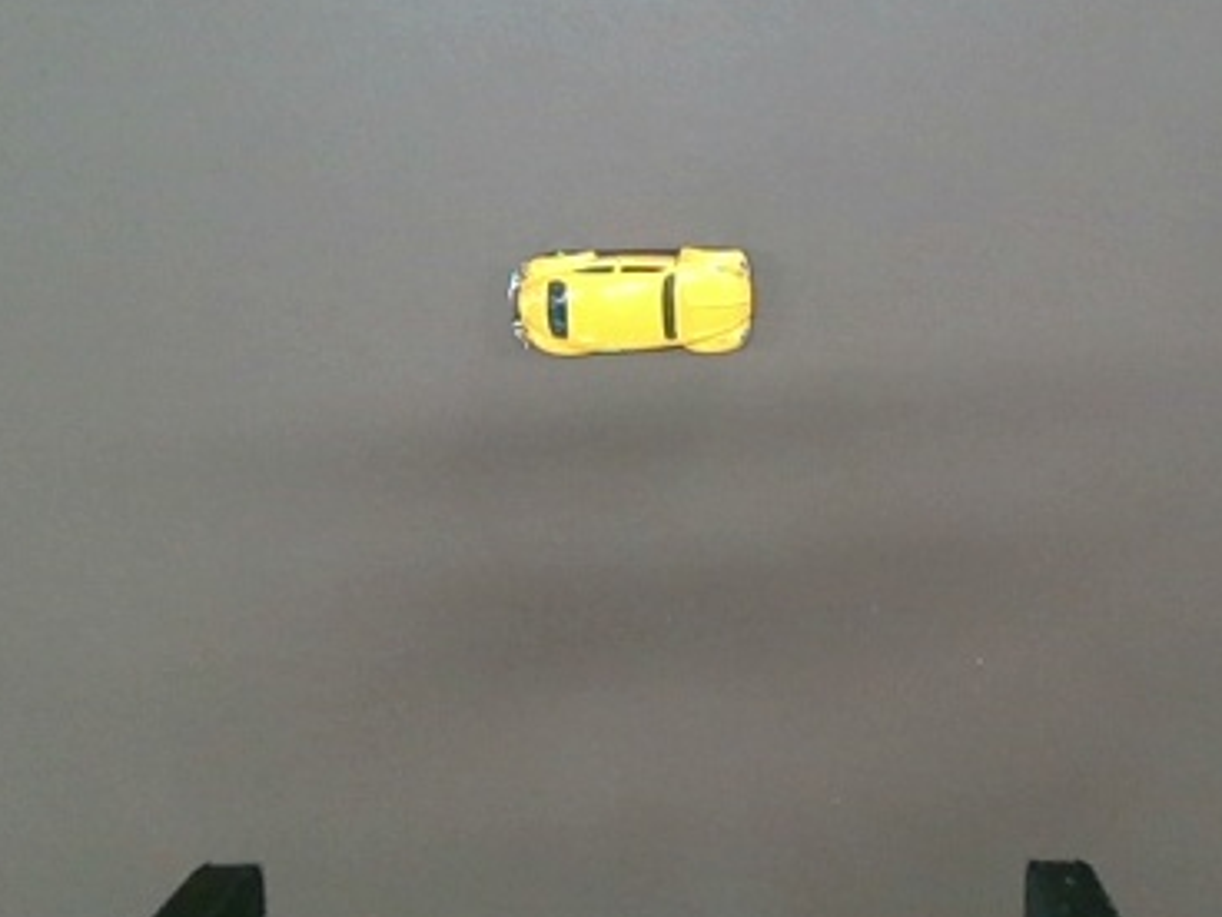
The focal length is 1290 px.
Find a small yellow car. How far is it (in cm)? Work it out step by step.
Location: (582, 300)
Endpoints: (509, 300), (752, 300)
Apparent size = 752 − 509 = 243 px
Real size ≈ 10.9 cm
Distance = focal length × real size ÷ apparent size = 1290 × 10.9 ÷ 243 = 57.9 cm
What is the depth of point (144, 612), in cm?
63.0
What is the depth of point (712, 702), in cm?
65.1
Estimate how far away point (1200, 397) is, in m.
0.621
